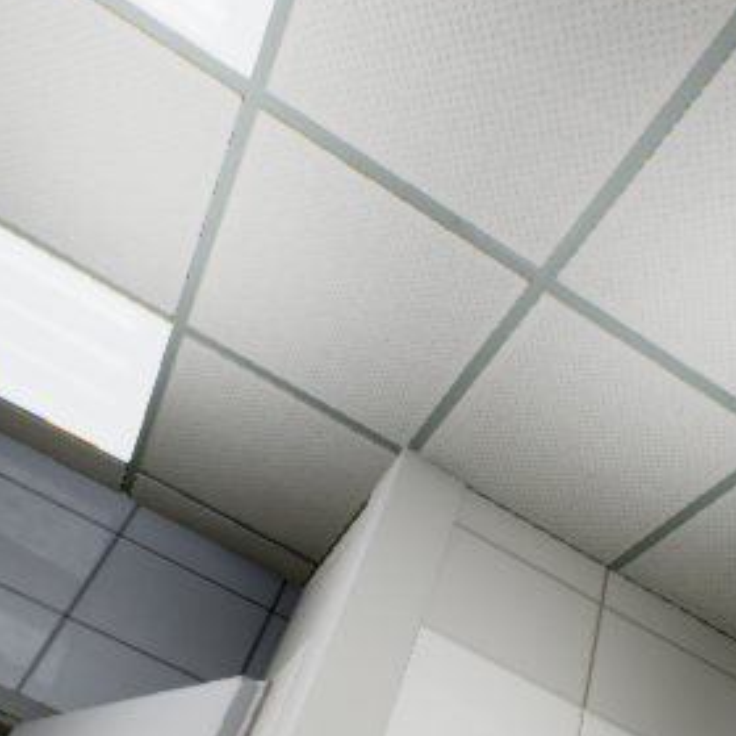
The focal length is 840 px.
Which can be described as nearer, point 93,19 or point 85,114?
point 93,19

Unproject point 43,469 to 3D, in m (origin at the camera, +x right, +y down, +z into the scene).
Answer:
(-1.54, 0.52, 4.14)

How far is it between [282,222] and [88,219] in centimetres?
74

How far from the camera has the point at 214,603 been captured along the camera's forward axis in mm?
4009

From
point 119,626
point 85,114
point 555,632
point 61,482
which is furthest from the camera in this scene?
point 61,482

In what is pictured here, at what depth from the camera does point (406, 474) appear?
10.8ft

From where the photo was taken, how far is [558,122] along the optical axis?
243cm

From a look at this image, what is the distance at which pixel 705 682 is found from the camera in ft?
10.7

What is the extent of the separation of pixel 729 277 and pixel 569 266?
471 mm

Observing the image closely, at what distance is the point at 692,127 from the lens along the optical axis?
2318mm

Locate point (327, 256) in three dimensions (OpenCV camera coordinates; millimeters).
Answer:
(-123, -335, 2942)

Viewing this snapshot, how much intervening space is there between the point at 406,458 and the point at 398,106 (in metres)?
1.33

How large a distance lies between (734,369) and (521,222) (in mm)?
831

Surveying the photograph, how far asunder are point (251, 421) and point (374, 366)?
2.26ft

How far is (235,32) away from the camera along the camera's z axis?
2.60 meters

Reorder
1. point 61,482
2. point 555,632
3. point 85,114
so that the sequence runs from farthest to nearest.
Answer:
point 61,482 > point 555,632 > point 85,114

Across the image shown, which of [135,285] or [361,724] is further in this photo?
[135,285]

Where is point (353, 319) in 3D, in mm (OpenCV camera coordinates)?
(-41, -141, 3066)

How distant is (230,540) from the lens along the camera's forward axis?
417 centimetres

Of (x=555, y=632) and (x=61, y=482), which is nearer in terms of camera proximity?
(x=555, y=632)

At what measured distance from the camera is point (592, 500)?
10.6ft

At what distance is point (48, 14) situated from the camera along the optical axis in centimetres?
276

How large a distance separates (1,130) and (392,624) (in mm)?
2072
